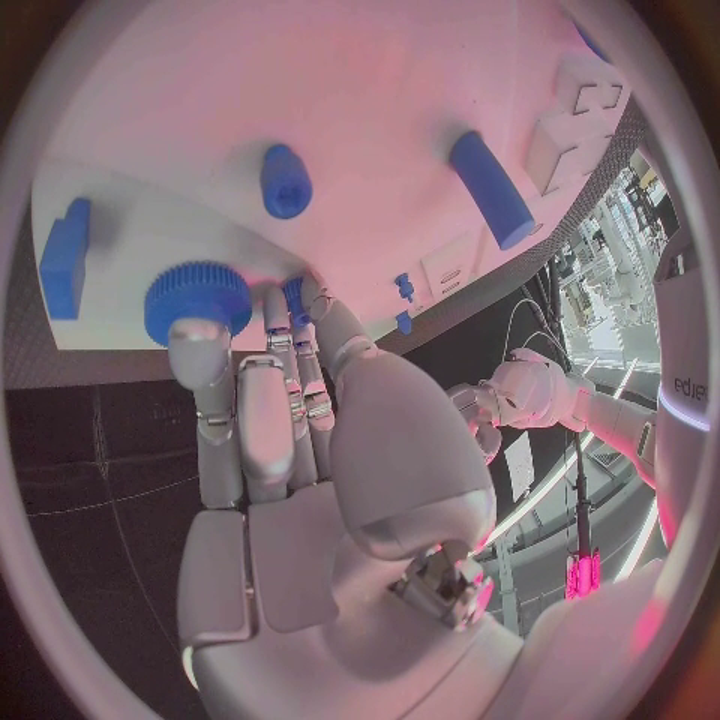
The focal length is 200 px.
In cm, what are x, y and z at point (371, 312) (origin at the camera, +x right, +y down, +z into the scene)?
(2.0, -4.3, 23.0)

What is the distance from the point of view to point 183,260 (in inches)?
2.65

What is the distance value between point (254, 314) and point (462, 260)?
0.193 m

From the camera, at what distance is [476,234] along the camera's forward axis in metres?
0.151

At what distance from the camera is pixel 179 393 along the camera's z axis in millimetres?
516

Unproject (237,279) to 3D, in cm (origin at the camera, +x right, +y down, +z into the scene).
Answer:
(-6.1, -3.3, 9.2)

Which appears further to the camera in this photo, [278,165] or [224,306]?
[224,306]

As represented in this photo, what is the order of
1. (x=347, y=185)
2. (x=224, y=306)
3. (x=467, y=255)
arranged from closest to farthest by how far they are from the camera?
(x=347, y=185), (x=224, y=306), (x=467, y=255)

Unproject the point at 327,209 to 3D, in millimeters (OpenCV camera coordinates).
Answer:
(-10, -48, 71)

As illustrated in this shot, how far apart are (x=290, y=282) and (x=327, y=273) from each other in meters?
0.024

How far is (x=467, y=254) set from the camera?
0.561 ft

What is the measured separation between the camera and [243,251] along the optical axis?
8.3cm

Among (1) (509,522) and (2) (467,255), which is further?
(1) (509,522)

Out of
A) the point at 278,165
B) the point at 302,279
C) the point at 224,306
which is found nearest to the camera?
the point at 278,165

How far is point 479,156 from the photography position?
52mm

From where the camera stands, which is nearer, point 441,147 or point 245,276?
point 441,147

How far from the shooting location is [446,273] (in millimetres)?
190

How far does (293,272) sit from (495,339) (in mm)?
815

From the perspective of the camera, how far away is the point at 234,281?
90 millimetres

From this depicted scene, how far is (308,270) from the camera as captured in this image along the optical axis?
0.117 m

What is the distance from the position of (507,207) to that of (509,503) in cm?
142.8

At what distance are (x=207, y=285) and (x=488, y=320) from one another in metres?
0.856
